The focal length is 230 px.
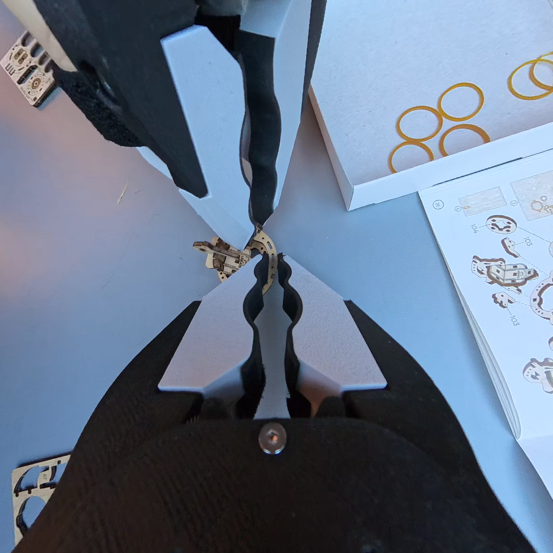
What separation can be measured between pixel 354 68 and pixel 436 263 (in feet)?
0.522

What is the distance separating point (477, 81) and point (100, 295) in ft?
1.061

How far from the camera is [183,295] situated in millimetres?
180

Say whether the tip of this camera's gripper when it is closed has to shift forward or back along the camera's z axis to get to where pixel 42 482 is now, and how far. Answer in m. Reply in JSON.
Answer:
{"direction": "forward", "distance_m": 0.023}

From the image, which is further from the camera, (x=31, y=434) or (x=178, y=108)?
(x=31, y=434)

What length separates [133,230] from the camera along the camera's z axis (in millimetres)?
197

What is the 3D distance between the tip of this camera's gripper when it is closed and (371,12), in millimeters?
209

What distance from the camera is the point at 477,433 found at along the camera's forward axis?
13.2cm

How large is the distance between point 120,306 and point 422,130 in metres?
0.263

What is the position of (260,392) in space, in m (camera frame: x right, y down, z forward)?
(-0.011, 0.079, 0.158)

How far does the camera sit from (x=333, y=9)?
188mm

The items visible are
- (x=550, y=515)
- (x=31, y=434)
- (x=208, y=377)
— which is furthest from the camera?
(x=31, y=434)

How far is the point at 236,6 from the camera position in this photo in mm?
75

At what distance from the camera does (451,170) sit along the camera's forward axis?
140mm

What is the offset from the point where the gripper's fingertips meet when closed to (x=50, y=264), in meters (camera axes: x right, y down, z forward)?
(-0.202, 0.002, 0.056)

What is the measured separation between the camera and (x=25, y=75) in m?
0.247

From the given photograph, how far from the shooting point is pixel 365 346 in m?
0.076

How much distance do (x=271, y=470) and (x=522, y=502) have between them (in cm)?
17.4

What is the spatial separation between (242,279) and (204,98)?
67mm

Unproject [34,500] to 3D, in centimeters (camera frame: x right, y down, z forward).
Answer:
(-18.6, 17.1, 17.8)

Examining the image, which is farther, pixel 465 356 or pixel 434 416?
pixel 465 356

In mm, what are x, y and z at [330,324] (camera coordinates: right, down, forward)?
(20, 17, 84)

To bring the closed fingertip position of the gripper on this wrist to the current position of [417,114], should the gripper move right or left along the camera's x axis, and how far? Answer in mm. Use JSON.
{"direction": "right", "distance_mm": 101}

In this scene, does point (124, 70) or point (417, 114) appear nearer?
point (124, 70)

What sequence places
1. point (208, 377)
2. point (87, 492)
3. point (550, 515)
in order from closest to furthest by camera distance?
point (87, 492)
point (208, 377)
point (550, 515)

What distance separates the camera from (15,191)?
230 millimetres

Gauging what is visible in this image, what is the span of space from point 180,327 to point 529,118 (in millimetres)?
239
